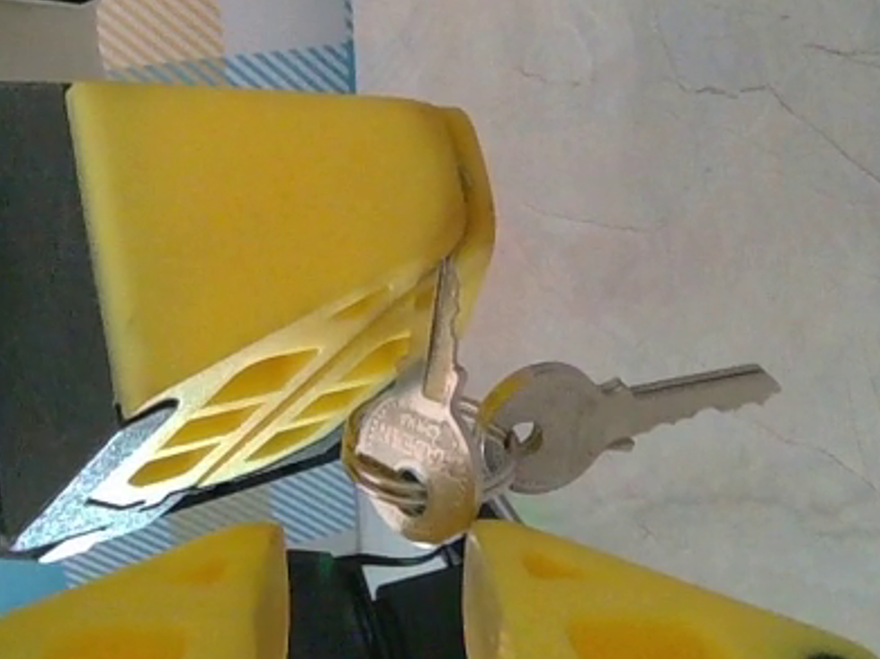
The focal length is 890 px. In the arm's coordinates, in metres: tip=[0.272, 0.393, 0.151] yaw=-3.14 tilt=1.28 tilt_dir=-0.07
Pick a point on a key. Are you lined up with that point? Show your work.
Key: at (581, 419)
Going straight down, the gripper lands at: (443, 549)
Offset right in the image ≈ -0.006 m (measured in the arm's xy plane; from this camera angle, the point appears right of the landing spot)
Offset up in the image ≈ 0.008 m
Image right, in the arm's axes = (cos(yaw), sin(yaw)) = (cos(-3.14), sin(-3.14)) = (-1.000, -0.002)
Image up, in the arm's axes = (-sin(yaw), cos(yaw)) = (0.002, -1.000)
Move = offset right · image right + offset up · image up = -0.006 · (-1.000, -0.002) + 0.008 · (0.002, -1.000) = (0.006, -0.008) m
Goal = tip + move = (0.272, 0.393) + (0.006, -0.008) = (0.278, 0.385) m
Distance to move = √(0.006² + (-0.008)²) = 0.010 m
Lined up (within 0.02 m)? 0.010 < 0.02, so yes
